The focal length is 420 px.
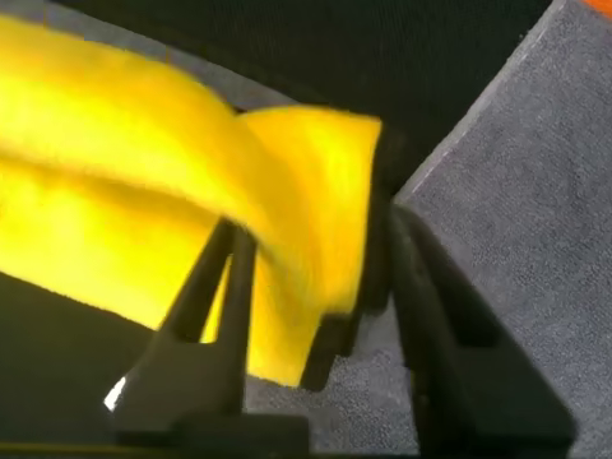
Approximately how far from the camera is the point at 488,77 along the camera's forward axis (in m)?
0.188

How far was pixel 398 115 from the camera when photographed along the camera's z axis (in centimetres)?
18.7

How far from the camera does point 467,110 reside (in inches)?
7.36

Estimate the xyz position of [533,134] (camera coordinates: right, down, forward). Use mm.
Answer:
(99, -41, 185)

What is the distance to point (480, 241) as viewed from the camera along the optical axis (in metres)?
0.185

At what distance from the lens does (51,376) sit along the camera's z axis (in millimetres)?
191

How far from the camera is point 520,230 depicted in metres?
0.183

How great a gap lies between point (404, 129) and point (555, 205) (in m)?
0.072

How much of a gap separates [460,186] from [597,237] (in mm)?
60

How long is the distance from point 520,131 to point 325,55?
92mm

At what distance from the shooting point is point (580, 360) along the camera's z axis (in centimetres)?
18.1

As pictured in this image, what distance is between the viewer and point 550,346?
0.596 feet

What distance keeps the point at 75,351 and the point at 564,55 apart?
25.6 centimetres

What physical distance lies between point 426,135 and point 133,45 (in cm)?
13.7

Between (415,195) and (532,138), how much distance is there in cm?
5.6

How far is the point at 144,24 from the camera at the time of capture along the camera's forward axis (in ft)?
0.614

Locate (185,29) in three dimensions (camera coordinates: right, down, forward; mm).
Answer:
(-55, -91, 187)

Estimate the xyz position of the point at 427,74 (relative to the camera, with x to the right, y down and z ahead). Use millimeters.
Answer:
(54, -69, 187)
